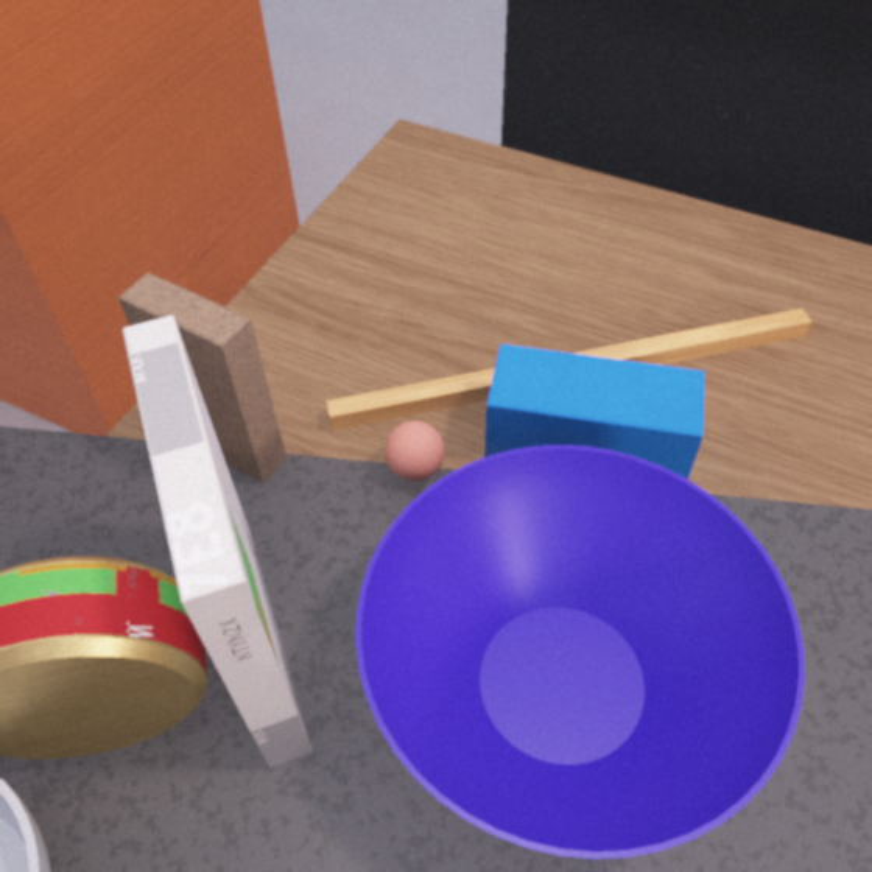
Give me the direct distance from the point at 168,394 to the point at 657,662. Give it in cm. about 20.1 cm
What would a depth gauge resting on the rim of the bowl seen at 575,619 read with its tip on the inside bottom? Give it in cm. about 5.1 cm
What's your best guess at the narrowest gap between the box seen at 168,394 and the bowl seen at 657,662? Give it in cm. about 2.3 cm
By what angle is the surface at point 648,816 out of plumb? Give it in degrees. about 37 deg
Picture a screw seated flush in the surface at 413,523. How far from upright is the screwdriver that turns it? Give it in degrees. about 63 deg
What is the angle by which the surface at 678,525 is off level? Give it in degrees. about 55 deg
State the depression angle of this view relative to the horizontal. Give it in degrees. about 52 deg
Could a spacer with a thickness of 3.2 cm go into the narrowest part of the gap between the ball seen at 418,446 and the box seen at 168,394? yes
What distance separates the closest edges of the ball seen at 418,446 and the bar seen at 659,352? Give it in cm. about 1.9 cm
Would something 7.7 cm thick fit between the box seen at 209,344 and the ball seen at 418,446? no
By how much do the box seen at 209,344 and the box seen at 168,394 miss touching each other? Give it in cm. about 2.5 cm
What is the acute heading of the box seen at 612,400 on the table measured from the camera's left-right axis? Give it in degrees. about 12 deg
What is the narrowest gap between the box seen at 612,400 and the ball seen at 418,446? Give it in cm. about 1.8 cm
